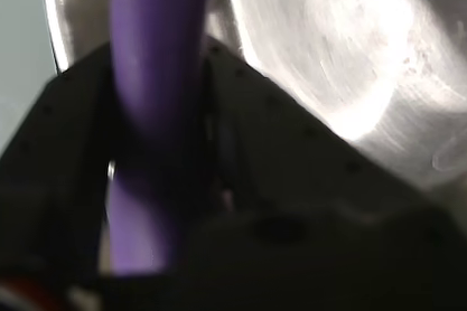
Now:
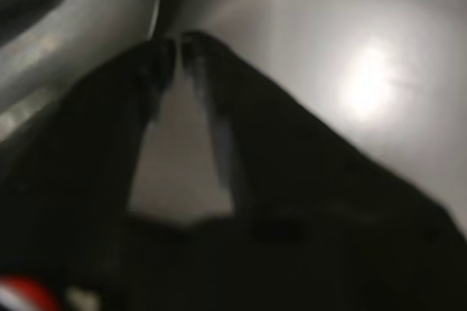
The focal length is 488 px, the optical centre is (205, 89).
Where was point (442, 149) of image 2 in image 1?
out of view
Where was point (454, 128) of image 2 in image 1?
out of view
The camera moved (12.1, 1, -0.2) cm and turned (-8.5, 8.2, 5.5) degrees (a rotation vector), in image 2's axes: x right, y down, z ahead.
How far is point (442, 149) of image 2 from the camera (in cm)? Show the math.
Match in image 1: out of view, so can't triangulate
Depth ~ 14.3 cm
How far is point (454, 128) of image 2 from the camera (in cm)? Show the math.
Match in image 1: out of view, so can't triangulate
Depth ~ 13.7 cm
